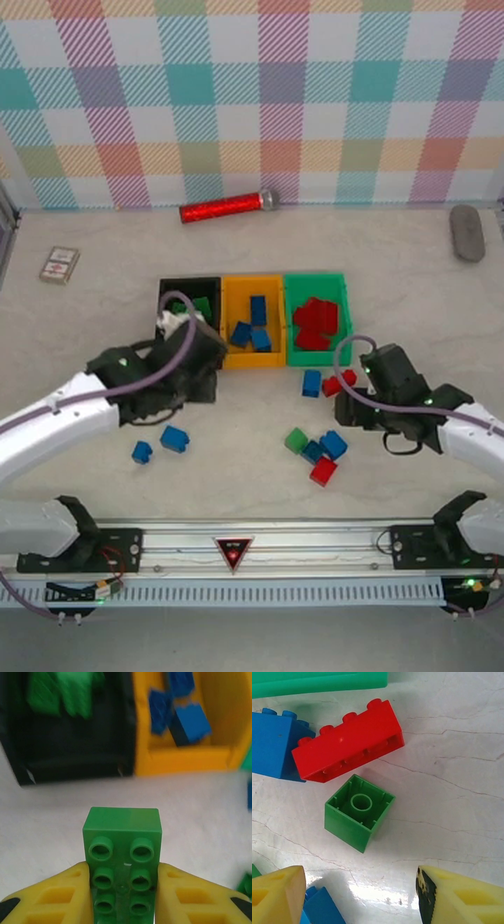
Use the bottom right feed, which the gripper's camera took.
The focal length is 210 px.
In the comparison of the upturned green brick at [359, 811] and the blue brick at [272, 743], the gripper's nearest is the upturned green brick.
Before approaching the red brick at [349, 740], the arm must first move 0.6 centimeters left and 5.1 centimeters up.
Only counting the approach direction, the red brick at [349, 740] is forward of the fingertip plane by 4.8 centimeters.
